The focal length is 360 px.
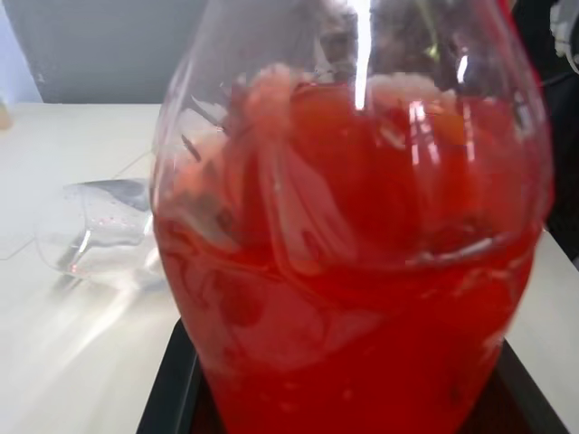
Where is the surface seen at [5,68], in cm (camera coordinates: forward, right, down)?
(63.2, -50.9, -27.1)

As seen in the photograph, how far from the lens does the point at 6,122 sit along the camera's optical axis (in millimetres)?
549

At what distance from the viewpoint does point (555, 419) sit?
0.201ft

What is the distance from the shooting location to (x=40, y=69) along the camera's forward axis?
640mm

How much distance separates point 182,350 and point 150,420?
0.59 inches

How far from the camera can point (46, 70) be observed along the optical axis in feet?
2.098

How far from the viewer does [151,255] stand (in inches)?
9.30

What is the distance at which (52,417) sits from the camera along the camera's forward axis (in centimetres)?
17.1

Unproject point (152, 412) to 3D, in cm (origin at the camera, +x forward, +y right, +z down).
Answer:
(5.8, -2.2, 3.2)

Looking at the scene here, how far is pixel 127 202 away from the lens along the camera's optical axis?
0.780ft

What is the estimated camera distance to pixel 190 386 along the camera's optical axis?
63 millimetres

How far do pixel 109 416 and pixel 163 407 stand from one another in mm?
144

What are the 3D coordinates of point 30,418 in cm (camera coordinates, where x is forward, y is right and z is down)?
(17.2, -12.6, 9.8)

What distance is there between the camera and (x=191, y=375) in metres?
0.065
